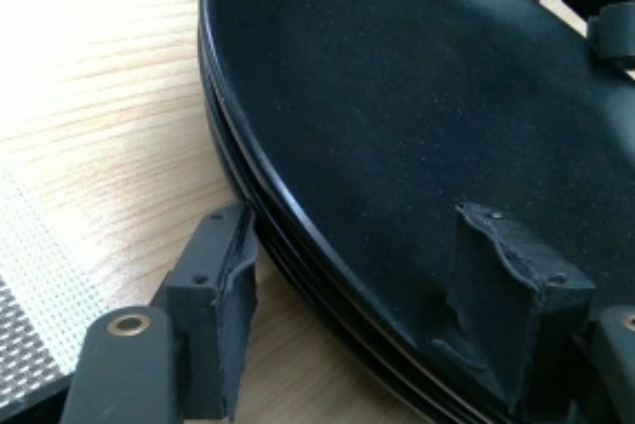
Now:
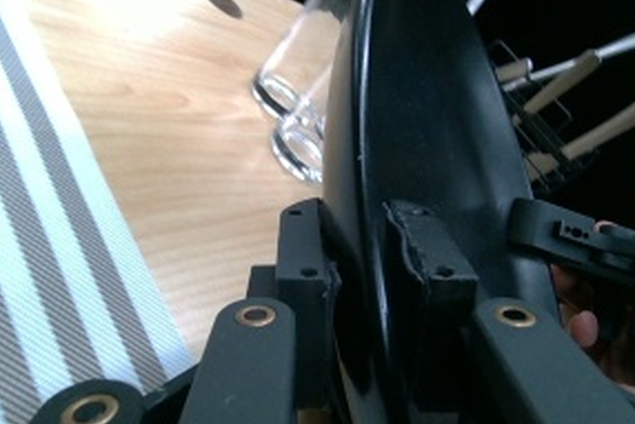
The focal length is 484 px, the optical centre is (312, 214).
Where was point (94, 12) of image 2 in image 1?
out of view
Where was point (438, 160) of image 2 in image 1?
moved
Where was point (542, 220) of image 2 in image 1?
moved
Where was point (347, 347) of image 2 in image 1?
on the gripper
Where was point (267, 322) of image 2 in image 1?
on the gripper
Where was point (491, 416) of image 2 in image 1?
on the gripper
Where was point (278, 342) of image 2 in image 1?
on the gripper
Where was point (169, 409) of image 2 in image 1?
on the gripper
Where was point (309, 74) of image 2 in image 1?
out of view
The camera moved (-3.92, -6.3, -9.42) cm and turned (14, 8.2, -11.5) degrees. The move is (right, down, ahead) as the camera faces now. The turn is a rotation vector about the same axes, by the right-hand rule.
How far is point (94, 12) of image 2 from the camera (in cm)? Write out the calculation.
Same point in image 1: out of view, so can't triangulate
Depth by eye ≈ 32.0 cm
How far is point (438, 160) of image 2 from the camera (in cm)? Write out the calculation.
Same point in image 1: it moved, so can't triangulate
Depth by eye ≈ 19.8 cm
